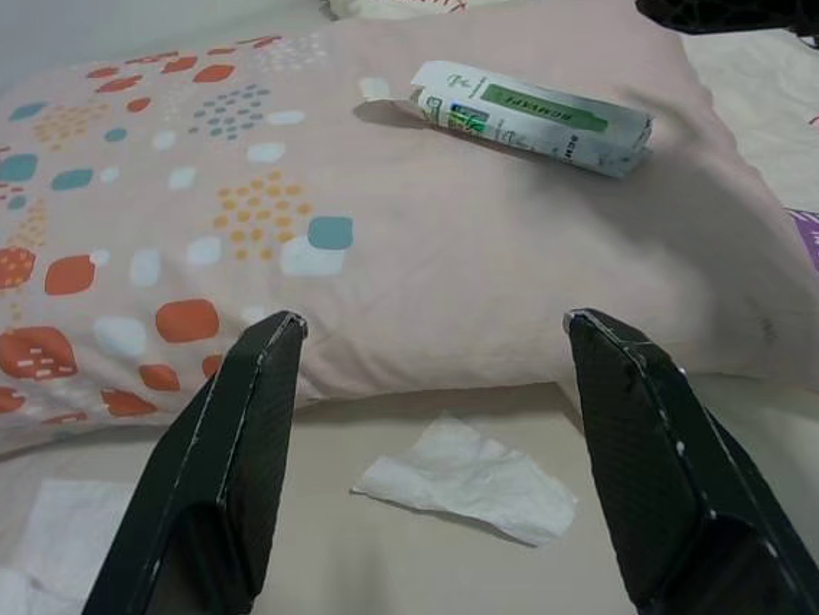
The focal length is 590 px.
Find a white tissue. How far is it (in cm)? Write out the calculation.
Pixel: (456, 471)
Opposite edges: (403, 454), (574, 505)
Apparent size = sqrt((574 - 403)^2 + (505 - 454)^2) = 178 px
Physical size: about 10.6 cm
Depth = focal length * physical size / apparent size = 590 * 10.6 / 178 = 35.1 cm
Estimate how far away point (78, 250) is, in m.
0.343
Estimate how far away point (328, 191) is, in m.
0.343
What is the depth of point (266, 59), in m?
0.443
